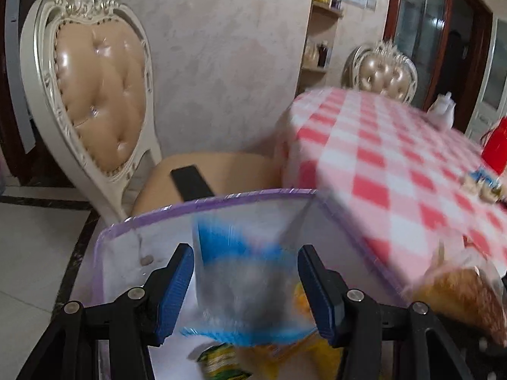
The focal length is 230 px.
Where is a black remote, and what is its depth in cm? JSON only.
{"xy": [192, 184], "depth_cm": 59.7}
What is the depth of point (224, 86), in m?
1.013
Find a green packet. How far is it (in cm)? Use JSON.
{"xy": [222, 366], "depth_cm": 18.8}
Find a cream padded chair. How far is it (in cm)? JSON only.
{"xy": [96, 97], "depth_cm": 35.2}
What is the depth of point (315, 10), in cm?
95.5
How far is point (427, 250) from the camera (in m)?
0.195
